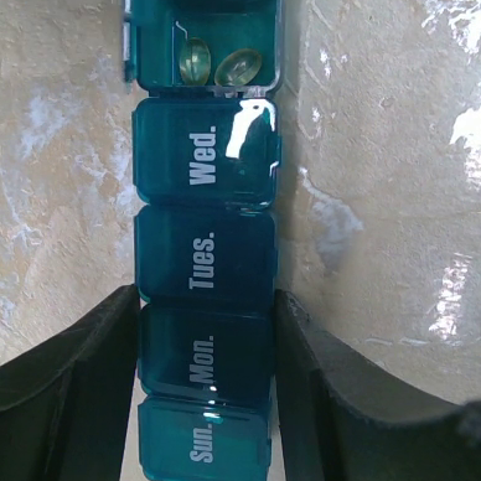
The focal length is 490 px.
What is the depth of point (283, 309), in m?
0.12
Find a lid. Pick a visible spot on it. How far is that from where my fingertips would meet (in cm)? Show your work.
Where the fingertips would meet: at (206, 300), depth ≈ 14.8 cm
Lid: at (202, 446), depth ≈ 14.0 cm
Ahead = object depth - fingertip depth = 14.0 - 14.8 = -0.8 cm
Right of the fingertips ≈ -0.1 cm
Down from the fingertips ≈ 4.1 cm
Straight-line distance = √(ahead² + right² + down²) = √((-0.8)² + (-0.1)² + 4.1²) = 4.2 cm
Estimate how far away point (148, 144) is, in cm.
12.8
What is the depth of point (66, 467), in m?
0.08
